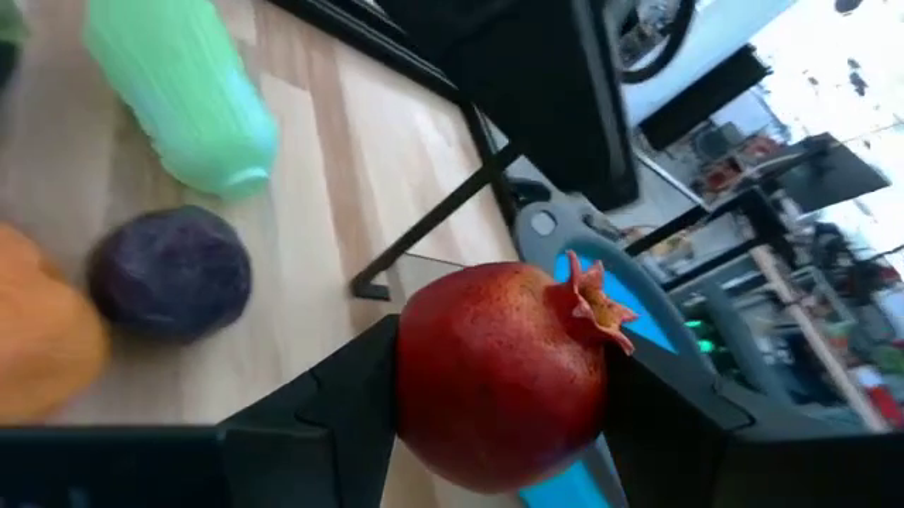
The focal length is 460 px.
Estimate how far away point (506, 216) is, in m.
0.508
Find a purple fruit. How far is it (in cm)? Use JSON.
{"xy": [171, 265], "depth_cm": 18.1}
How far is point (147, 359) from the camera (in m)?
0.200
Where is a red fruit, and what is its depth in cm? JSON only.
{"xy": [503, 330], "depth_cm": 8.5}
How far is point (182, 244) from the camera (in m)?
0.185
